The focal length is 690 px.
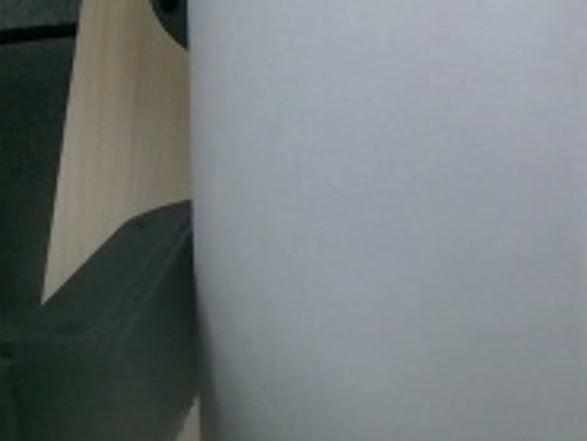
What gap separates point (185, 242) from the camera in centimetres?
8.7

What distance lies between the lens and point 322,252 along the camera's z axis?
6.9 centimetres

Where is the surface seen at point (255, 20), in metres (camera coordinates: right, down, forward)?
(-0.004, -0.022, 0.075)

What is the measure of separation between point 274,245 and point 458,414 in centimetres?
2.5

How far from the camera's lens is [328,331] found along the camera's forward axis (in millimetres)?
69

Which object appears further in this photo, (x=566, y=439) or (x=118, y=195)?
(x=118, y=195)

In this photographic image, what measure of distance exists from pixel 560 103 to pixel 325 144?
0.024 meters

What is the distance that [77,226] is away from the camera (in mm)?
278

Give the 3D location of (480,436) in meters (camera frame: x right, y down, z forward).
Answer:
(0.018, 0.021, 0.065)

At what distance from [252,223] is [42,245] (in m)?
0.348

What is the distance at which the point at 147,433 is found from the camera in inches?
3.06

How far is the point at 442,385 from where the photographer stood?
0.065 m

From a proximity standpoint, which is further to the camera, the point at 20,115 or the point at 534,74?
the point at 20,115

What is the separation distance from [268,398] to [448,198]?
0.028 m

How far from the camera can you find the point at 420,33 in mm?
66

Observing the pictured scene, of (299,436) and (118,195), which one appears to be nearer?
(299,436)

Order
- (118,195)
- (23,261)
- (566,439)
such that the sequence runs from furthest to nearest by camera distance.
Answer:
1. (23,261)
2. (118,195)
3. (566,439)

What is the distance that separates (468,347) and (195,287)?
0.036 meters

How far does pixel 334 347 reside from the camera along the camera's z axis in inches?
2.70

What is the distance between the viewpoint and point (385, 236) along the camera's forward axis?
6.7 cm

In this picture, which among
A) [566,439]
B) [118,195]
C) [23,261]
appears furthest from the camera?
[23,261]

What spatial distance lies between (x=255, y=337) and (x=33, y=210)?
0.349 meters

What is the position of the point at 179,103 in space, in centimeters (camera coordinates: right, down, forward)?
(-4.6, -4.9, 29.3)
